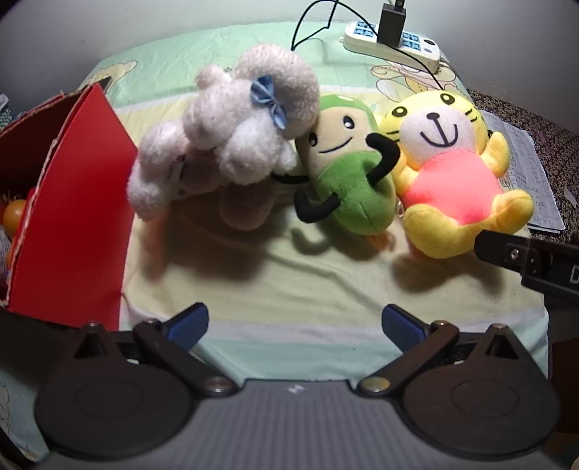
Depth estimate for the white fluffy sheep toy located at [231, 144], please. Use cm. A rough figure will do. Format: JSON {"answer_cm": 15}
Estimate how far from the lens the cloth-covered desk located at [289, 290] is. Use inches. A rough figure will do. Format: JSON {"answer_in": 9}
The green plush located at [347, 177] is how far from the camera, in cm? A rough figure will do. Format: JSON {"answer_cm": 20}
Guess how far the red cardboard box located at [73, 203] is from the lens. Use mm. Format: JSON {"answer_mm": 147}
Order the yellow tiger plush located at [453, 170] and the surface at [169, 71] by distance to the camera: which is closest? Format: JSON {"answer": "yellow tiger plush located at [453, 170]"}
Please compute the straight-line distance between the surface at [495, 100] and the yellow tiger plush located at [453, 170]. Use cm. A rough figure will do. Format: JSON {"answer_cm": 65}
